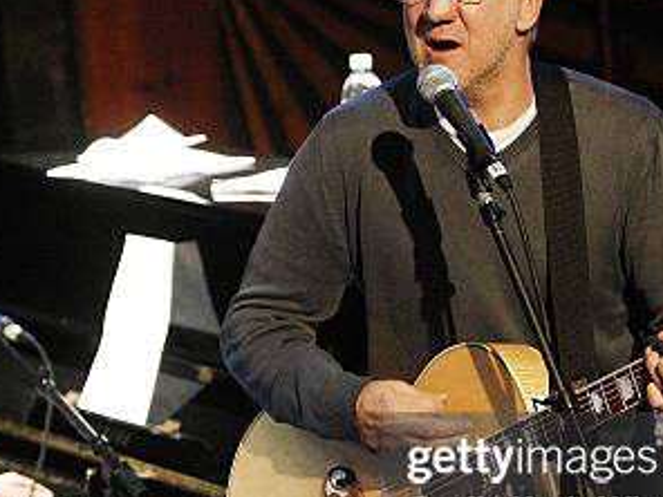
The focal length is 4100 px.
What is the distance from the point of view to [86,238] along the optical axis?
1077cm

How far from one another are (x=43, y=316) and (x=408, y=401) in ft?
13.0

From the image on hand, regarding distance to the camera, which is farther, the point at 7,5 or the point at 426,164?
the point at 7,5

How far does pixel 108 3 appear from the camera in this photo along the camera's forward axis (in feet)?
49.4

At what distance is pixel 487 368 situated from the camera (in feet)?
22.9

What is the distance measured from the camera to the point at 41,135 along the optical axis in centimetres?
1473

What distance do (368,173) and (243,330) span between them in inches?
18.5

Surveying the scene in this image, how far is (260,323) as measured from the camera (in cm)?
765

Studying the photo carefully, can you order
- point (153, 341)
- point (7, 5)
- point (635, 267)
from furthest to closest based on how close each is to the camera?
point (7, 5)
point (153, 341)
point (635, 267)

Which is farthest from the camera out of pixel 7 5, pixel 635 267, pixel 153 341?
pixel 7 5

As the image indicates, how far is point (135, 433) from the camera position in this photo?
9.79 m

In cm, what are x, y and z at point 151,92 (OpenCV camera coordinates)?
(-67, -57, 1515)

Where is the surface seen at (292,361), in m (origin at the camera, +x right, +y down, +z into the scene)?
(-0.07, 0.21, 7.51)

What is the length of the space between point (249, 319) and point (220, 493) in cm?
175

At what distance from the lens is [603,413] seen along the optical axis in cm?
679

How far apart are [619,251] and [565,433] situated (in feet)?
1.42

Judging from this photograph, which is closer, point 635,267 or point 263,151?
point 635,267

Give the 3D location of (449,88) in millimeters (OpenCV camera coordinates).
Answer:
(179, -244, 6267)

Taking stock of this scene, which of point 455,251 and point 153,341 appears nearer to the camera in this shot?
point 455,251

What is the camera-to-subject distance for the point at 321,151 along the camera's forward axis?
748cm

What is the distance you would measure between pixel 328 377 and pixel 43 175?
369 cm

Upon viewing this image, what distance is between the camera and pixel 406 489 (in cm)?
747

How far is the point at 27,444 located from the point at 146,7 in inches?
180
